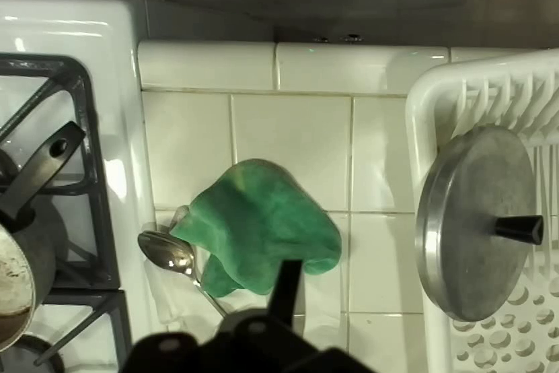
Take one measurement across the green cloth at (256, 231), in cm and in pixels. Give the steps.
True size: about 12.2 cm
Edge pixels: (205, 263), (313, 198)
Apparent size = sqrt((313 - 205)^2 + (263 - 198)^2) = 126 px
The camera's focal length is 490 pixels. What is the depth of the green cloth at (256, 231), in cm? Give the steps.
Distance from the camera = focal length * true size / apparent size = 490 * 12.2 / 126 = 47.4 cm
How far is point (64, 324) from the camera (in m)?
0.530
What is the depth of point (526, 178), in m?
0.398
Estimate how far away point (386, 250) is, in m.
0.498
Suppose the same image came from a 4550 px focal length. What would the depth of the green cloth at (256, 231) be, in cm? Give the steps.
Distance from the camera = focal length * true size / apparent size = 4550 * 12.2 / 126 = 440.6 cm
